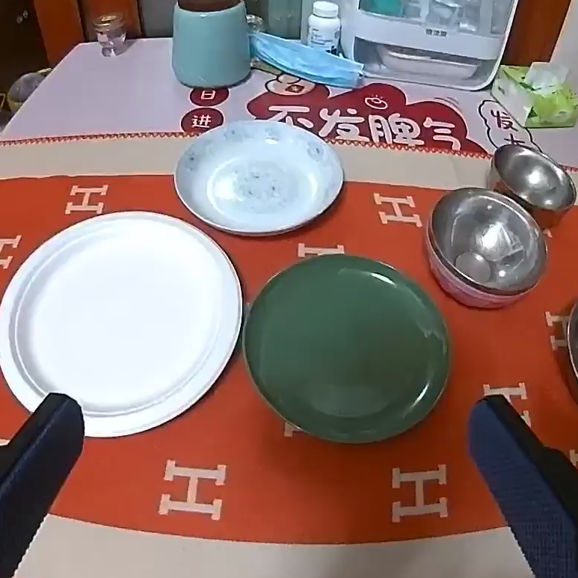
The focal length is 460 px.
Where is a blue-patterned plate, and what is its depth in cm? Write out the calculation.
Pixel: (259, 177)
Edges: (174, 180), (344, 176)
Span in the image = √((344 - 174)² + (180 - 176)²) = 170 px
Physical span ≈ 17.9 cm
Depth = focal length × physical span / span in the image = 460 × 17.9 / 170 = 48.4 cm
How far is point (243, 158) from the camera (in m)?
0.520
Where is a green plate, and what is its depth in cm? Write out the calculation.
Pixel: (346, 345)
Edges: (244, 328), (449, 369)
Span in the image = √((449 - 244)² + (369 - 328)²) = 209 px
Physical span ≈ 17.6 cm
Depth = focal length × physical span / span in the image = 460 × 17.6 / 209 = 38.7 cm
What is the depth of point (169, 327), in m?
0.392
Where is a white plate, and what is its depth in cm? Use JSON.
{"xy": [120, 319], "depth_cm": 39.4}
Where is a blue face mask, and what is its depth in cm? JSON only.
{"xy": [308, 60], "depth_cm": 62.5}
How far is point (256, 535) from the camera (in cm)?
29.3
